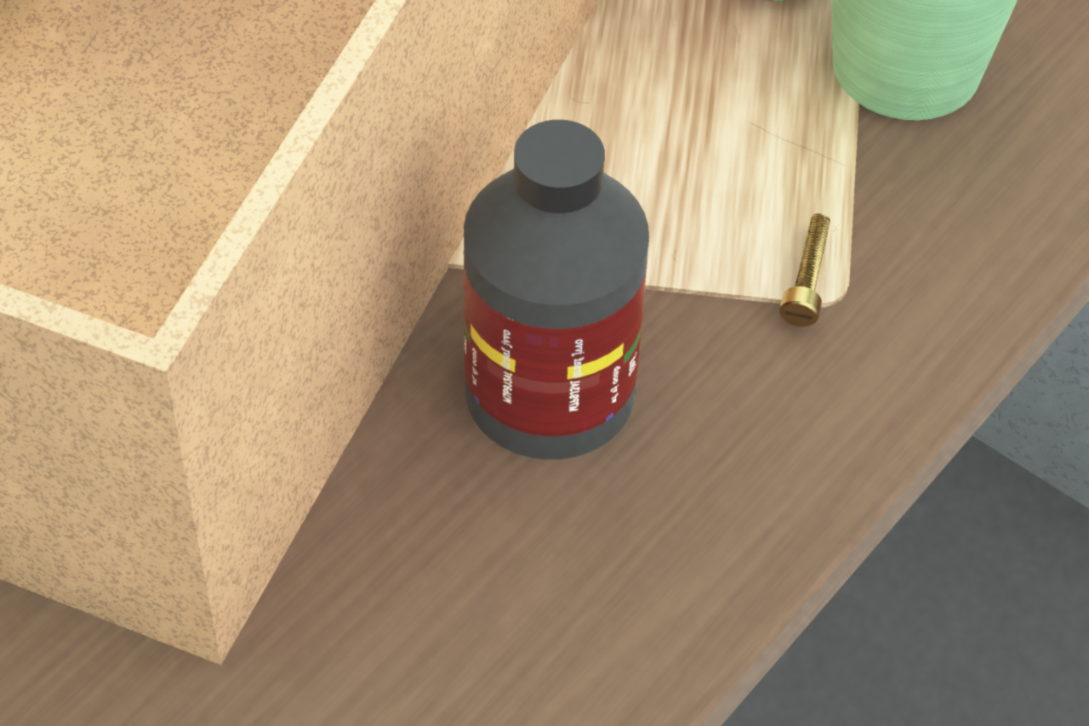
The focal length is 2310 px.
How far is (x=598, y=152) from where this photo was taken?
758 millimetres

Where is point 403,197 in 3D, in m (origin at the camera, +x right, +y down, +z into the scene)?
(-0.050, -0.058, 0.813)

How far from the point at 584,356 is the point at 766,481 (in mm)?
92

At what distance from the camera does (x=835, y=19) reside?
0.931m

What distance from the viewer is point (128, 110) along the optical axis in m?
0.939

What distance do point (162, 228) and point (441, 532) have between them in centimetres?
17.8

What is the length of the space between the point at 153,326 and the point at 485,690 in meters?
0.199

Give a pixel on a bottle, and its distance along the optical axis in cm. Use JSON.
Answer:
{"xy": [554, 297], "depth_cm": 77.0}

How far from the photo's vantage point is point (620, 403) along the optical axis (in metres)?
0.838

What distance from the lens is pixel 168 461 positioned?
0.695 m

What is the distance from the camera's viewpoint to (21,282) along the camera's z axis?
0.885 meters

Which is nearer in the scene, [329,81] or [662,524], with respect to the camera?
[329,81]

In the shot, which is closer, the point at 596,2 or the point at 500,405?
the point at 500,405

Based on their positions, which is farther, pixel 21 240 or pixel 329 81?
pixel 21 240

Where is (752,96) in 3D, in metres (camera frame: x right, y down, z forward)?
(0.086, -0.110, 0.952)

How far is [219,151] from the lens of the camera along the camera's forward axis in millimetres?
927

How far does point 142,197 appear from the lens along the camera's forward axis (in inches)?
35.90
